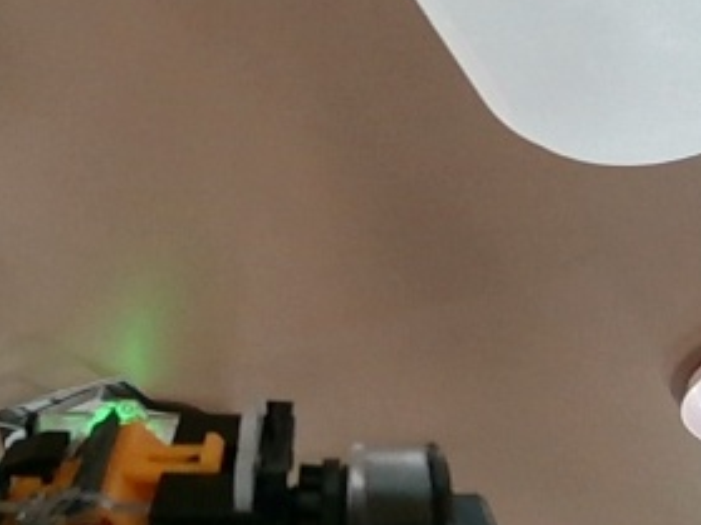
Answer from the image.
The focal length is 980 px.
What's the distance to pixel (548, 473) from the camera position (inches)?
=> About 36.9 inches
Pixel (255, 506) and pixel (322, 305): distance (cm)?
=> About 58.6 centimeters
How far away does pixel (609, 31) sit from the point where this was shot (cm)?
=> About 32.1 centimeters
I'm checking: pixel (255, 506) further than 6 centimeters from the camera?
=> Yes
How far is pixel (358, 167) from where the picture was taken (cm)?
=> About 59.5 centimeters
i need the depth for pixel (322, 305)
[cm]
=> About 72.2 centimeters
